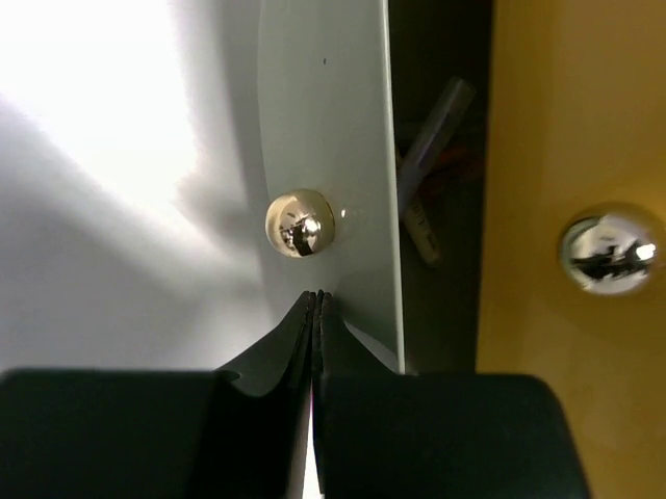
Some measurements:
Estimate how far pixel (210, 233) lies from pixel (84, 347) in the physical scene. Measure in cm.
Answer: Best guess: 6.7 centimetres.
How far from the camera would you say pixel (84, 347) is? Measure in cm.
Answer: It's 16.0 centimetres away.
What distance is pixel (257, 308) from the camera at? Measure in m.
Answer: It's about 0.204 metres away.
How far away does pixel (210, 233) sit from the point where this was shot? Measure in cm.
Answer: Roughly 17.9 centimetres.
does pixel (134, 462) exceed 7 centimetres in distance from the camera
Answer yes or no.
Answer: no
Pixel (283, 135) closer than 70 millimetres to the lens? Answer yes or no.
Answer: no
